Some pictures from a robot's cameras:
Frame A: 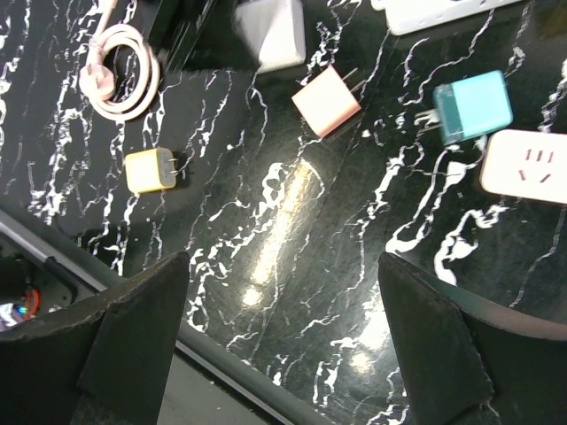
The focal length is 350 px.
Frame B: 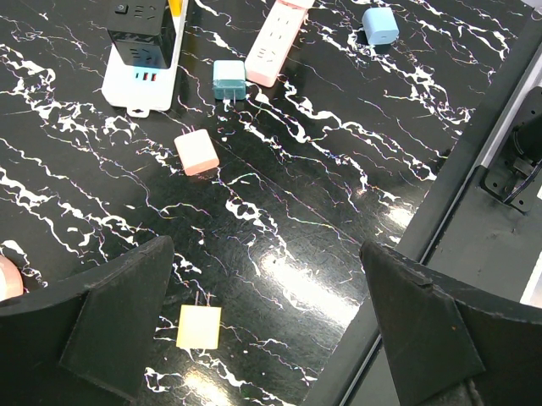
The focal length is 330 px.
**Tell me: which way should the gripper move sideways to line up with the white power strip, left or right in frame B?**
left

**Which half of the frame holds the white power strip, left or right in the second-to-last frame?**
right

